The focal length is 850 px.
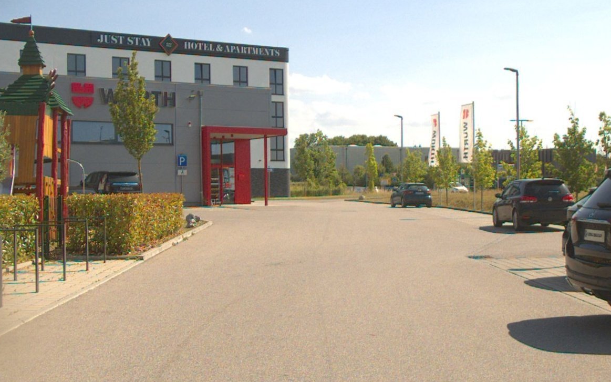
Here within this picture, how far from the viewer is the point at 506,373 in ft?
22.1

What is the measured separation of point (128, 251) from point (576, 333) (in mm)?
9874

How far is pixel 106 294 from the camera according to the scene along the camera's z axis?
11.1 m

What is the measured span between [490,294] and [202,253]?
771cm

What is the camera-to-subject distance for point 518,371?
268 inches

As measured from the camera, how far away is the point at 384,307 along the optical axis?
33.4ft

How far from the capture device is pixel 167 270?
556 inches

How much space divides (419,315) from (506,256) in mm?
7983

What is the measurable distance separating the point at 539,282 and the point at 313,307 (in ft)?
14.1

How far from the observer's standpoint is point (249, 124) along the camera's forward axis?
165 feet

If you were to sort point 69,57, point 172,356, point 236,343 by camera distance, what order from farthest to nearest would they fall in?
1. point 69,57
2. point 236,343
3. point 172,356

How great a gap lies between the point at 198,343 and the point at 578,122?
1413 inches

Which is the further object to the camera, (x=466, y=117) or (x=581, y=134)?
(x=466, y=117)

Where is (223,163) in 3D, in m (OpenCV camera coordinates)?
(-5.20, -1.68, 53.61)

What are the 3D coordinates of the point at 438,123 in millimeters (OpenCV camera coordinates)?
(10338, -4975, 66037)

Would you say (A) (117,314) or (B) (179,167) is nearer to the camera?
(A) (117,314)

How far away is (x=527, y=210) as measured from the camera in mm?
25065

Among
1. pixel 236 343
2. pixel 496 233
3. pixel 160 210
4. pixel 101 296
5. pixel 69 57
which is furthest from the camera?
pixel 69 57

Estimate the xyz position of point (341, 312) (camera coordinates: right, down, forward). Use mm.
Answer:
(406, 1332, 9768)

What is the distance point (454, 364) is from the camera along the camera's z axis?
22.9ft

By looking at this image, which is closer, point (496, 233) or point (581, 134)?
point (496, 233)

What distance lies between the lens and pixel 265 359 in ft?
23.6

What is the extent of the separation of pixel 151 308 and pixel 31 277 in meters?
3.92
